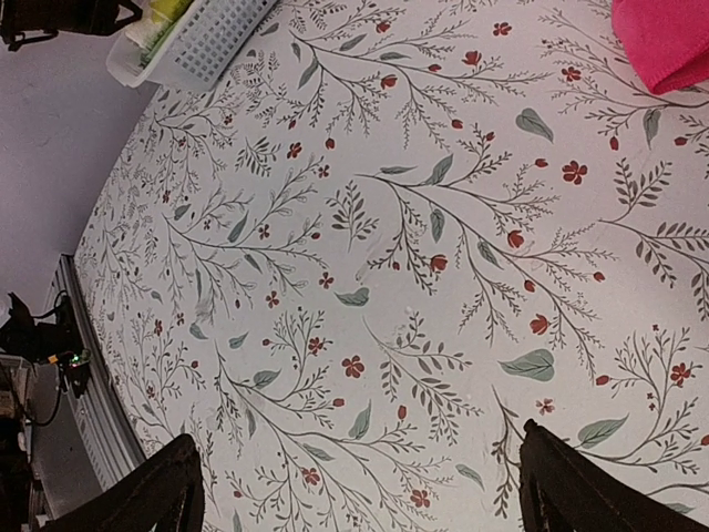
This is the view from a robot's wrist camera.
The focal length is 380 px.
(1) Let me know how far beyond pixel (x=381, y=278) pixel (x=106, y=389) sits along the viewing direction. Reply in plain English.
Solution: The camera's distance to pixel (x=106, y=389) is greater than its distance to pixel (x=381, y=278) by 16.7 centimetres.
(2) Depth to pixel (x=88, y=280), please. Reply in plain English.
Solution: The distance between the lens and pixel (x=88, y=280) is 51.8 centimetres.
(3) Please estimate how far pixel (x=106, y=389) lies from pixel (x=88, y=280). Reply in plain English.
Solution: The straight-line distance between pixel (x=106, y=389) and pixel (x=88, y=280) is 19.6 centimetres.
(4) ok so pixel (x=213, y=75) and pixel (x=510, y=381), which one is further away from the camera in this shot
Reply in plain English.
Solution: Between pixel (x=213, y=75) and pixel (x=510, y=381), the greater distance from the camera belongs to pixel (x=213, y=75).
(5) From the camera, how far is pixel (x=454, y=466)? Reply in plain English.
Solution: The distance from the camera to pixel (x=454, y=466) comes out to 21.1 centimetres.
